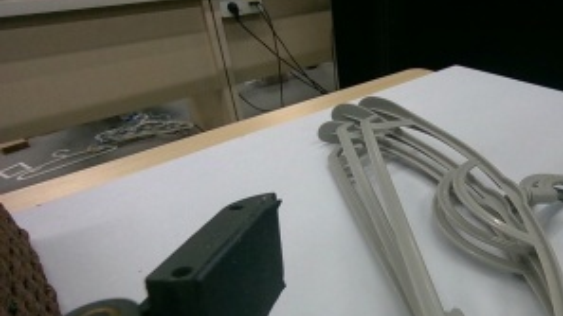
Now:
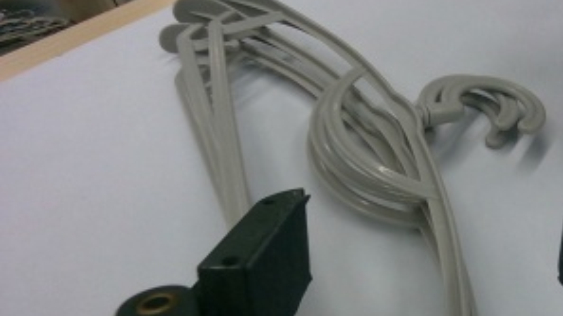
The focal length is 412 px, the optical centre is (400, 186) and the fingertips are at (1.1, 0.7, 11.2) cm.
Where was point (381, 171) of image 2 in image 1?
[496, 222]
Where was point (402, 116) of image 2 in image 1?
[510, 193]
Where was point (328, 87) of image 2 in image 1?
[449, 172]
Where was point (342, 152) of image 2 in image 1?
[462, 210]
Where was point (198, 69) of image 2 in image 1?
[354, 150]
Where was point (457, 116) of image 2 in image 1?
[552, 198]
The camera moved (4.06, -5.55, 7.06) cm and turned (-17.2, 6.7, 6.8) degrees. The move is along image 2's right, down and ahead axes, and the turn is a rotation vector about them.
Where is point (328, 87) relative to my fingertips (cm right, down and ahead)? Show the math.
In image 1: (449, 172)
Lens distortion: small
Without the rotation = (449, 172) rotated by (17.2, -6.7, -6.8) degrees = (392, 40)
Shift in x = 392 − 328 = 64 px
Pixels from centre = 392 − 400 = -8 px
Depth = (focal length × move right − pixels from centre × move ahead) ÷ shift = (412 × 4.06 − (-8) × 7.06) ÷ 64 = (1672.72 − (-56.48)) ÷ 64 = 1729.2 ÷ 64 = 27.0 cm
Right of the camera = (x − centre x) × depth ÷ focal length = (328 − 400) × 27.0 ÷ 412 = -4.7 cm
Down from the camera = (y − centre y) × depth ÷ focal length = (87 − 186) × 27.0 ÷ 412 = -6.5 cm
Offset = (right, down, depth) − fingertips = (-4.7, -6.5, 27.0) − (1.1, 0.7, 11.2) = (-5.8, -7.2, 15.8) cm
Would the fingertips close on that exact spot? no
